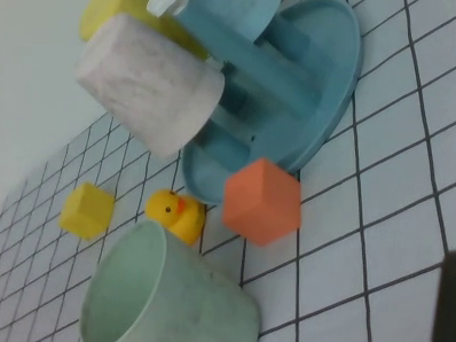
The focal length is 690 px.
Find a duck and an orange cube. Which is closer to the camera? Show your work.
Duck: at (180, 212), depth ≈ 49.1 cm
Orange cube: at (261, 193), depth ≈ 40.8 cm
Compare the depths: 40.8 < 49.1
Closer to the camera: orange cube
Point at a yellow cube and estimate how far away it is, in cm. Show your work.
Position in the image: (85, 218)
Edge pixels: (76, 234), (99, 188)
Size in pixels = √((99 − 76)² + (234 − 188)²) = 51 px
Actual size ≈ 4.6 cm
Distance = focal length × actual size ÷ size in pixels = 690 × 4.6 ÷ 51 = 62.2 cm
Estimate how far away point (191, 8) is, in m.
0.42
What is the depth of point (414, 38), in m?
0.43
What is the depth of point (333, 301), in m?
0.37
